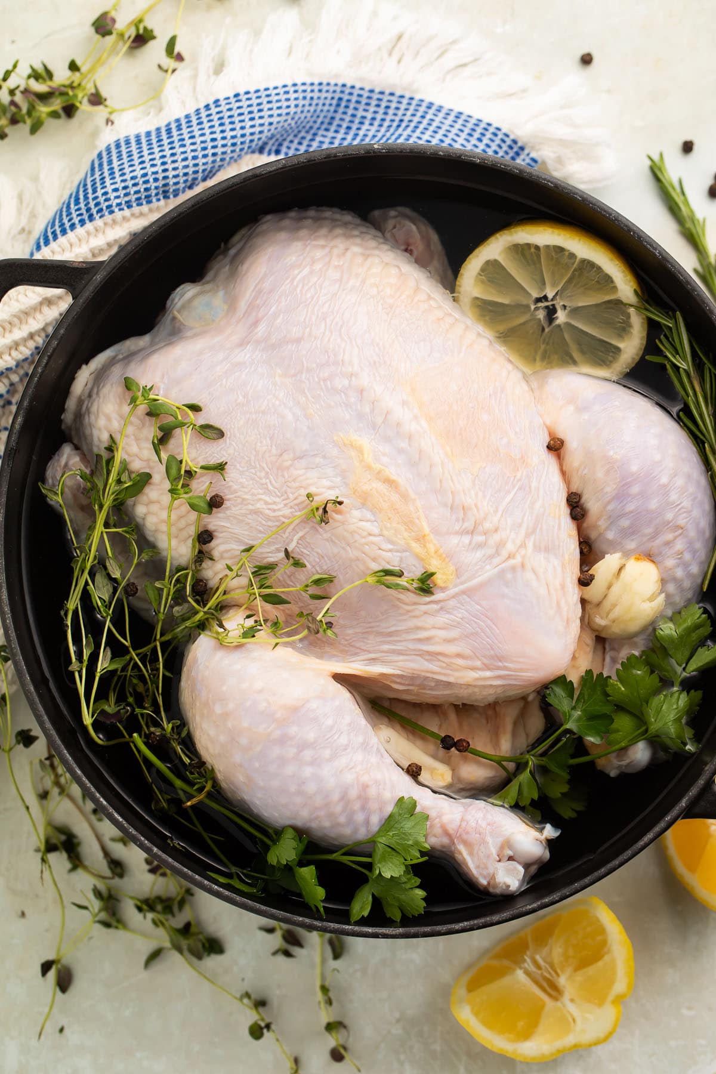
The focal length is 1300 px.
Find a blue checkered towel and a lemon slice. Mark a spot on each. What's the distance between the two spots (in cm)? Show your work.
Blue checkered towel: pixel (260, 133), depth ≈ 46.0 cm
Lemon slice: pixel (554, 300), depth ≈ 44.7 cm
Offset in the image plane ≈ 11.9 cm
Depth offset = 46.0 - 44.7 = 1.3 cm
Total distance = sqrt(offset in the image plane^2 + depth offset^2) = sqrt(11.9^2 + 1.3^2) = 12.0 cm
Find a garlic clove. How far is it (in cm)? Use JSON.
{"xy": [623, 595], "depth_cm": 41.2}
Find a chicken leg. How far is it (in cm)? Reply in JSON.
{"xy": [331, 762], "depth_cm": 39.5}
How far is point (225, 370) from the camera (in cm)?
41.3
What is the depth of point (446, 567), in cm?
39.8
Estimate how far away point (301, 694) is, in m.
0.396
